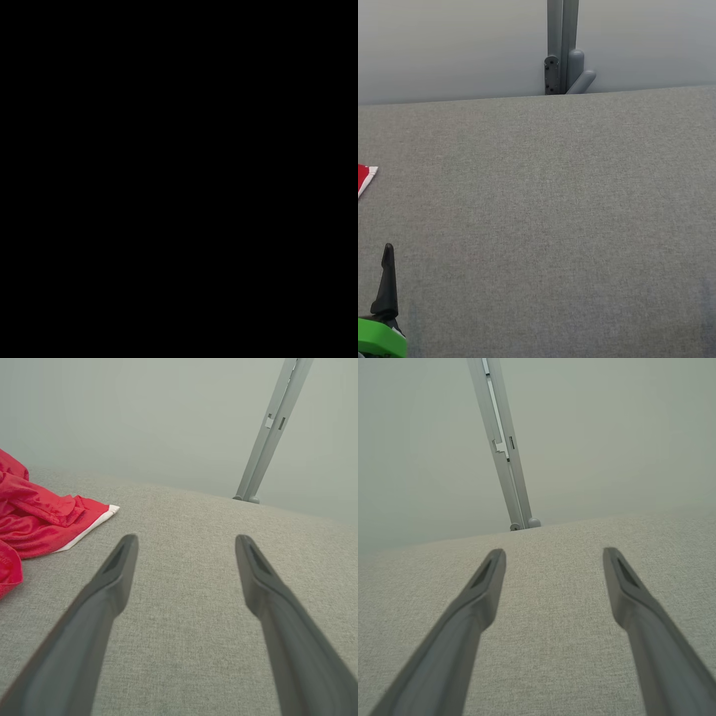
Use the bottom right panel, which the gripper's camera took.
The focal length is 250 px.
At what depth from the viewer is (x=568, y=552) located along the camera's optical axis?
14.52 inches

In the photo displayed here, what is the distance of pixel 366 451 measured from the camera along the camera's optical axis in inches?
28.17

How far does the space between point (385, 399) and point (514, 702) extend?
774mm

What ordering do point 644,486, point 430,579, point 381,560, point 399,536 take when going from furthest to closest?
point 399,536 > point 644,486 > point 381,560 > point 430,579

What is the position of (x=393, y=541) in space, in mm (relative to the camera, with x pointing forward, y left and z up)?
(863, 497, -15)

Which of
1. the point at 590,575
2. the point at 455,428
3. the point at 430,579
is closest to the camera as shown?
the point at 590,575

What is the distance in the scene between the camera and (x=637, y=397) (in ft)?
2.062

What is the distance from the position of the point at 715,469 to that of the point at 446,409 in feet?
2.604

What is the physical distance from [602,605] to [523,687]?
0.378 ft

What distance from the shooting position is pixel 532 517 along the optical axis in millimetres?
818

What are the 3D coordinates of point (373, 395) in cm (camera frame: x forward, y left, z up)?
(64.5, 43.2, 37.4)

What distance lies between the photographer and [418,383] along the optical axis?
0.628 metres

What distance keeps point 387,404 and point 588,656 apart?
0.776 meters

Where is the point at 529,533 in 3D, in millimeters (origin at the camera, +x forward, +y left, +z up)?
(457, 13, 6)

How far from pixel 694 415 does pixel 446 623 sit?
31.92 inches

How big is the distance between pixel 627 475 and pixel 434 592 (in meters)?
0.629

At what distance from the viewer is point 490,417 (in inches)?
26.26

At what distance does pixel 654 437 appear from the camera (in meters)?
0.675

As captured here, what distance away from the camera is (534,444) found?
27.64 inches

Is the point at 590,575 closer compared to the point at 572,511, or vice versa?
the point at 590,575

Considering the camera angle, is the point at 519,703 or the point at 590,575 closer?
the point at 519,703

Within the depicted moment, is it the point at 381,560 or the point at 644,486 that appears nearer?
the point at 381,560

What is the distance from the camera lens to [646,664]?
6.4cm
